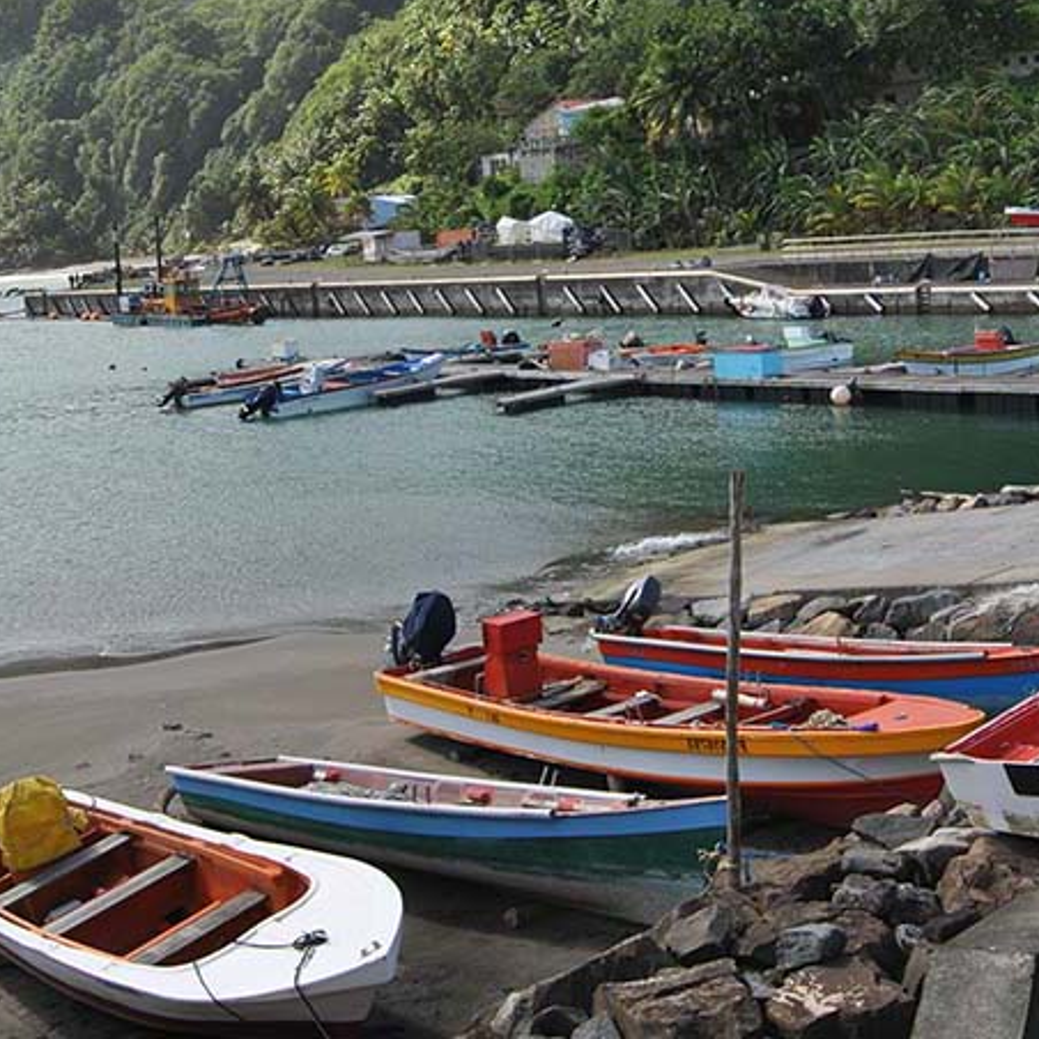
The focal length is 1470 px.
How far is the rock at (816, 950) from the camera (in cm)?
739.8
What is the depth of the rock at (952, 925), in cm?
753.9
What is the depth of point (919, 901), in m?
7.875
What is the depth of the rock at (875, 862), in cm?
858.6
